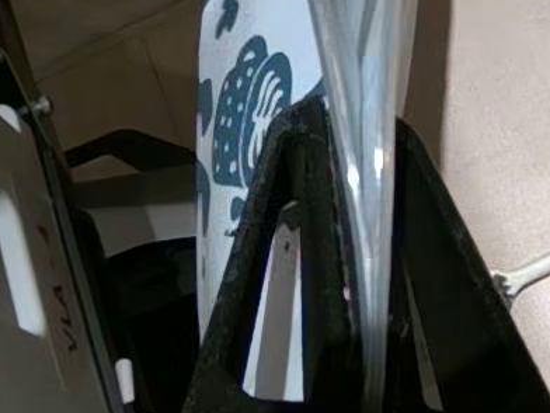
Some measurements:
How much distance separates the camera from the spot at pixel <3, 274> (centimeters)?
around 37.1 centimeters

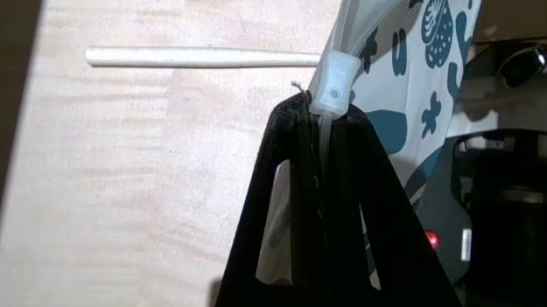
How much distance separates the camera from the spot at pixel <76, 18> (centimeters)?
around 30.5 centimeters

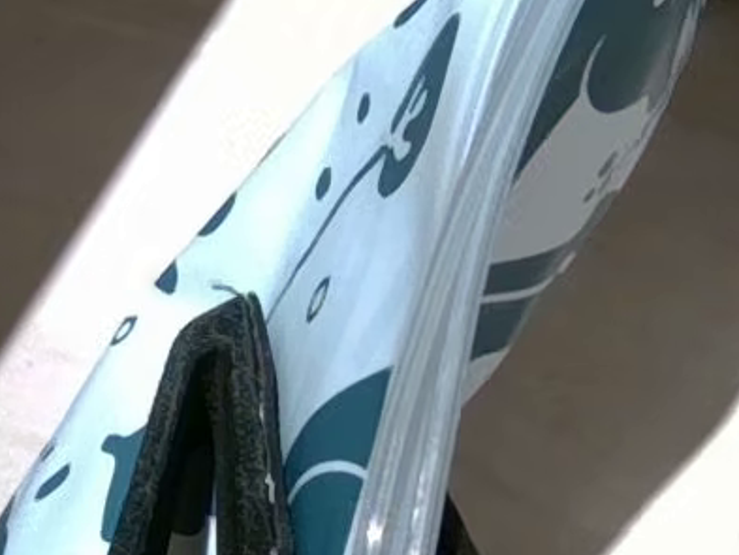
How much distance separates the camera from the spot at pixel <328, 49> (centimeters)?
around 34.7 centimeters

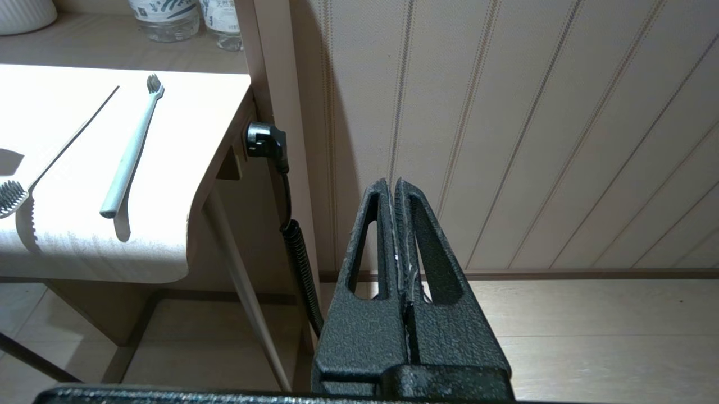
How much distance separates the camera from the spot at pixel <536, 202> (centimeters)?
around 90.5 centimeters

